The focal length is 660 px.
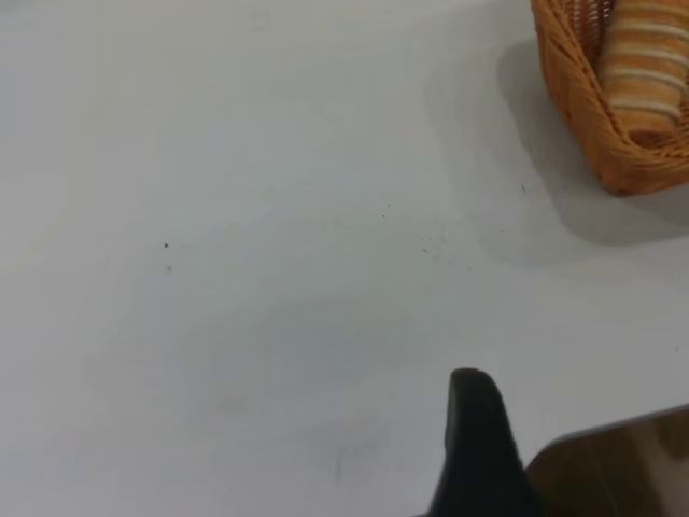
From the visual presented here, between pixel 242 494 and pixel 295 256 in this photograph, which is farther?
pixel 295 256

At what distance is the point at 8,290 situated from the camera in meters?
0.49

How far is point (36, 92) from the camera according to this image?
22.53 inches

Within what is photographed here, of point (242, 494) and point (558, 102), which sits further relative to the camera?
point (558, 102)

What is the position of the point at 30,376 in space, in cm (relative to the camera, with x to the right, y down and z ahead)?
(-21.9, 7.5, 45.4)

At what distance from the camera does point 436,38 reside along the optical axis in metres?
0.58

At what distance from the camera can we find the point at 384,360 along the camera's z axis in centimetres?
44.6

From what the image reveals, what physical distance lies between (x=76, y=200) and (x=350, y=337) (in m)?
0.24

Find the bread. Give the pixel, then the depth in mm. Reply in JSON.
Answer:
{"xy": [643, 64], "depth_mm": 466}

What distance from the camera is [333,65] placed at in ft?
1.86

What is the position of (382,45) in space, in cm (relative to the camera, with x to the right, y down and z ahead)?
(2.6, -19.2, 57.6)

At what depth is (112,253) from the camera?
495mm

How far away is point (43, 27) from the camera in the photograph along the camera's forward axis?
1.995 ft

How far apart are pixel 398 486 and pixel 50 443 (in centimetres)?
22.7

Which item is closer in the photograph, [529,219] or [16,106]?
[529,219]

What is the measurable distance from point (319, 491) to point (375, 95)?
318 millimetres

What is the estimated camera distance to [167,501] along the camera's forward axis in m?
0.41

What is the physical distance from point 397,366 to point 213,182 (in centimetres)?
20.8
